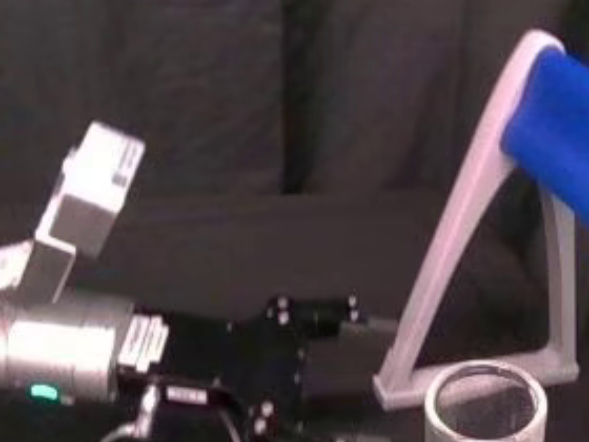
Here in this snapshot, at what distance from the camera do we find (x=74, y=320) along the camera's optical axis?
0.45 metres

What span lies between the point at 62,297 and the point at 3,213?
1.420 ft

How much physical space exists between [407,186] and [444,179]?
0.145 ft

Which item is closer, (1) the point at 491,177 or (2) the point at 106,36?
(1) the point at 491,177

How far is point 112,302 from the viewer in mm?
461

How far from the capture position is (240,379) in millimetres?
448

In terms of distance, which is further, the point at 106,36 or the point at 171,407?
the point at 106,36

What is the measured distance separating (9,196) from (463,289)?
0.47 metres

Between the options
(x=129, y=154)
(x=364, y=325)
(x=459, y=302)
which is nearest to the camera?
(x=129, y=154)

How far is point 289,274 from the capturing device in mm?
767

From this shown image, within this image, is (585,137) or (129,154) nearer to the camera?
(129,154)

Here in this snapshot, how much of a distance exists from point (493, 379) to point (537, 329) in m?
0.61

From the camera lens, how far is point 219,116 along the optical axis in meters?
0.86

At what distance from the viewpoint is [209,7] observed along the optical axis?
0.80 meters

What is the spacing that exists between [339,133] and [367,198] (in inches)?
3.01

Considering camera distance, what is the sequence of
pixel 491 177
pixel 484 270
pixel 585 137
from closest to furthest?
pixel 585 137 < pixel 491 177 < pixel 484 270

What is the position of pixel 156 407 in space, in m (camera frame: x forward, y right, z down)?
(0.447, -0.071, 0.098)

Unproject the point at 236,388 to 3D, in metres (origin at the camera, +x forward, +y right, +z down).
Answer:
(0.445, -0.030, 0.089)

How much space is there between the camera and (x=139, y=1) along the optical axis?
79.4 cm

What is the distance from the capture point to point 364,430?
1.907 ft

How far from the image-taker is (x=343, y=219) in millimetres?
865

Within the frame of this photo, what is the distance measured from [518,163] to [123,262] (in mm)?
411

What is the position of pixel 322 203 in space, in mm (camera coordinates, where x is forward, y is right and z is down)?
(896, 32, -19)
